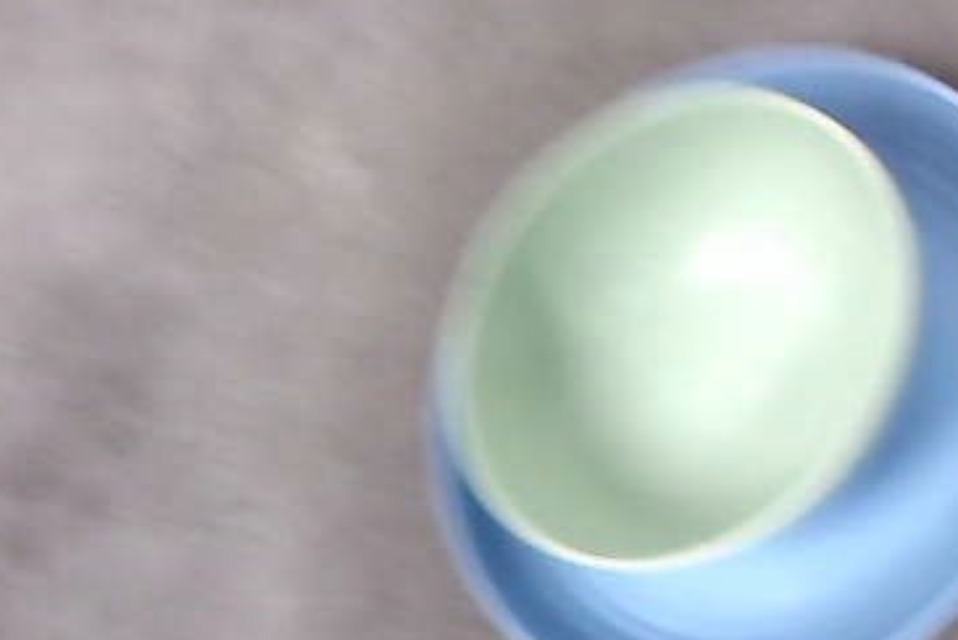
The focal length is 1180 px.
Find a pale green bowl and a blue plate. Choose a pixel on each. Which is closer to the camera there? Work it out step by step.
Pale green bowl: pixel (677, 346), depth ≈ 37.5 cm
Blue plate: pixel (782, 622), depth ≈ 33.7 cm
Compare the depths: 33.7 < 37.5
Closer to the camera: blue plate
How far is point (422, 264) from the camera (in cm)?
43.6
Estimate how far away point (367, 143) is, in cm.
46.4
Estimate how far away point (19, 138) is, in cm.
56.9
